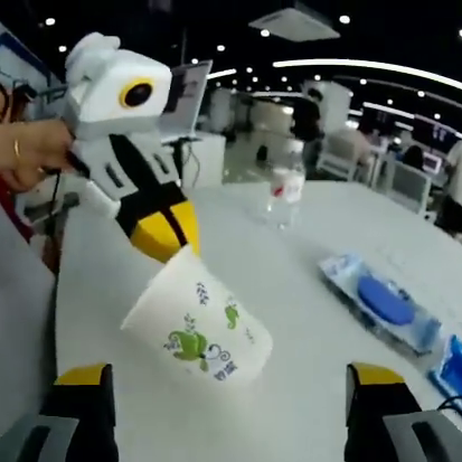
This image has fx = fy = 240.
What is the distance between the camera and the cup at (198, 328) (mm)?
It's about 117 millimetres away.
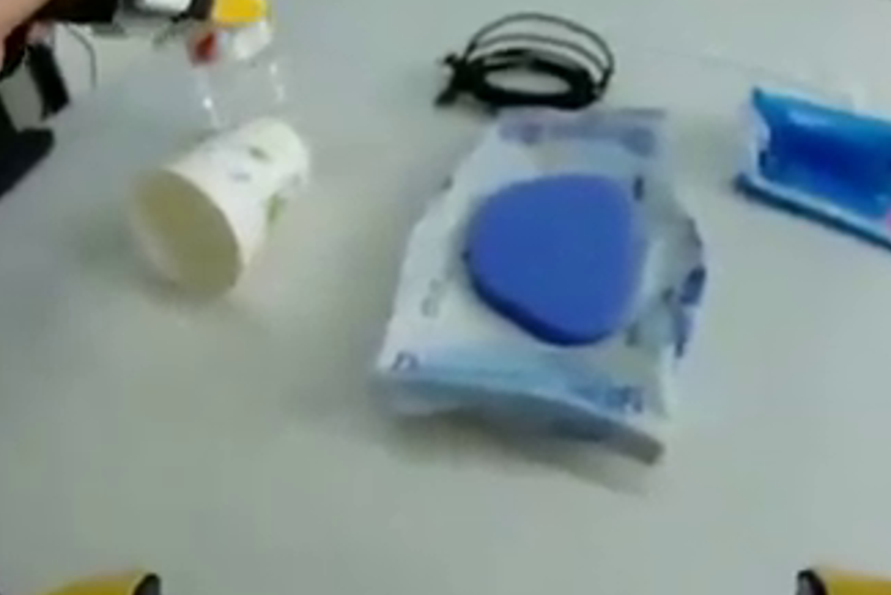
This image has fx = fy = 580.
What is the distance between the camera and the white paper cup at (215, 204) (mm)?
It's about 225 millimetres away.
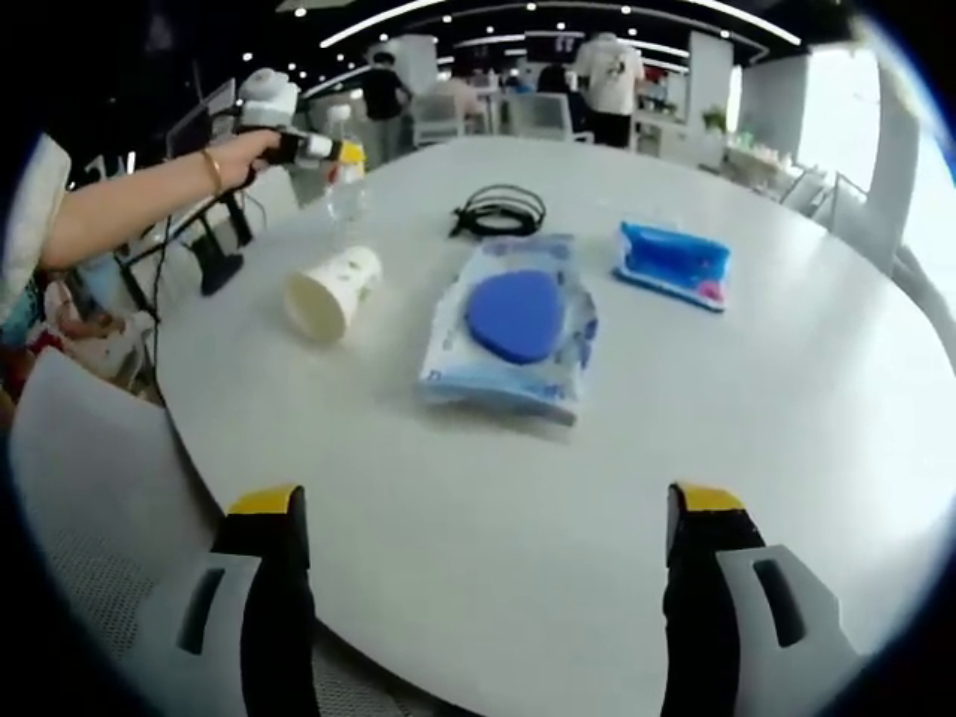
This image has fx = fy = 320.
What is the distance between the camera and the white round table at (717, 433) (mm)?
It's about 173 millimetres away.
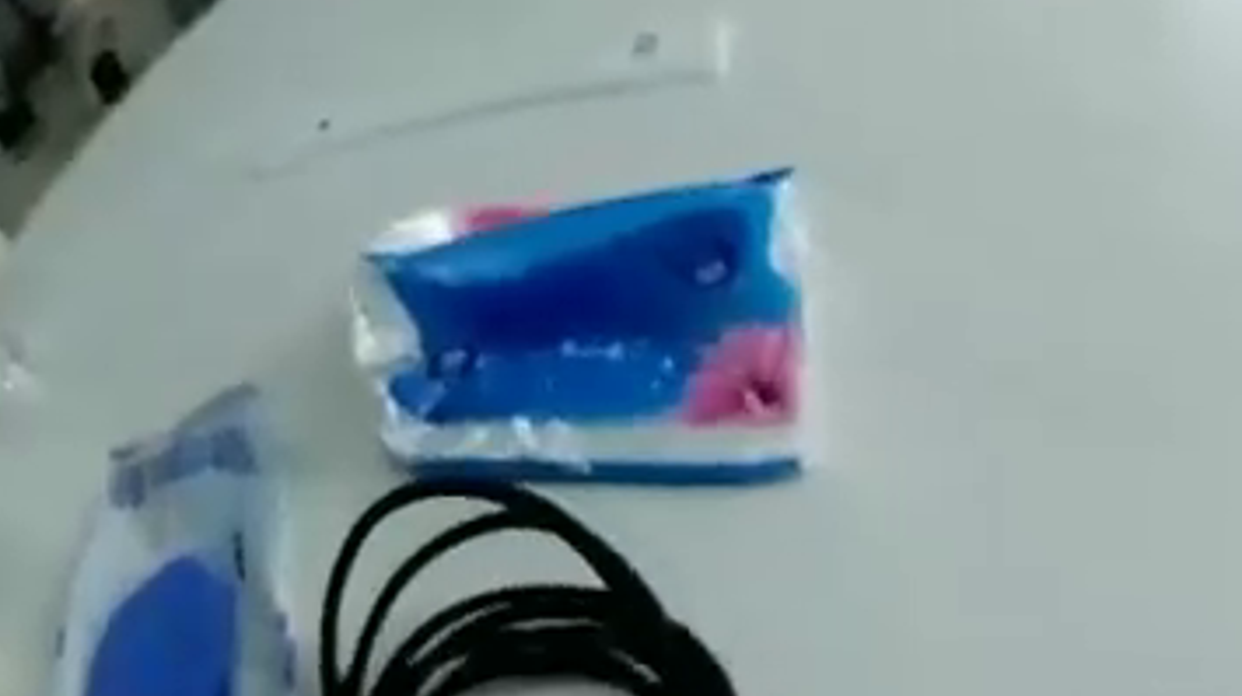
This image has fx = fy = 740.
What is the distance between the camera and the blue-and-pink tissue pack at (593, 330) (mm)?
It's about 209 millimetres away.
